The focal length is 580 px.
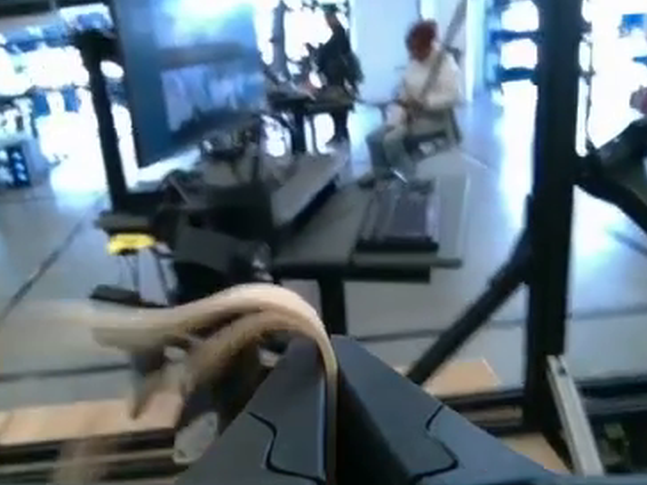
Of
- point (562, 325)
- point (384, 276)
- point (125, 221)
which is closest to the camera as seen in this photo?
point (562, 325)

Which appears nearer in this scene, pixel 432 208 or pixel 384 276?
pixel 384 276

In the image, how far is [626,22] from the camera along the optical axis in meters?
4.586

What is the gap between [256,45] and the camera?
64.22 inches

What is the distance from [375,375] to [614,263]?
3.395m

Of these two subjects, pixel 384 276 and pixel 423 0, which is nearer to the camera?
pixel 384 276

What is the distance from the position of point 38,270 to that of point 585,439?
3.718 meters

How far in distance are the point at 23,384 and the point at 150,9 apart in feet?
6.665

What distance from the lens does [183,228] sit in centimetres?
42.6

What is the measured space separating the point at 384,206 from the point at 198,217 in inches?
35.96

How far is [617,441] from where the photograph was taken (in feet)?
2.388

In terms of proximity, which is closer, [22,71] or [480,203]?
[480,203]

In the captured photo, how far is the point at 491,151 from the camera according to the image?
509.2 cm

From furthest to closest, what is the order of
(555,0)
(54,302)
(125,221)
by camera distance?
(54,302) > (125,221) > (555,0)

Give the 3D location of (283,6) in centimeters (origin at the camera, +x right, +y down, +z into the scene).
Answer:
(-34.2, -196.0, 480.0)

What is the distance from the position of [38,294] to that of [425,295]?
2.245 meters

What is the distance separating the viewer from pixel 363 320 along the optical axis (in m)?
2.722

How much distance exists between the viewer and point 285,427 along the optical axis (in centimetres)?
7.0

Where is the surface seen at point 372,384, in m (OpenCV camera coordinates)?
(0.007, 0.021, 0.085)

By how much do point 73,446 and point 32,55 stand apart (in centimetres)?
555.5

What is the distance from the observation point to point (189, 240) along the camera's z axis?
0.421m

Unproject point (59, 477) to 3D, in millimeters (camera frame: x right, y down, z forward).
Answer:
(-321, 286, 662)

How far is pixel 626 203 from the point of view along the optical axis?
2.702 ft
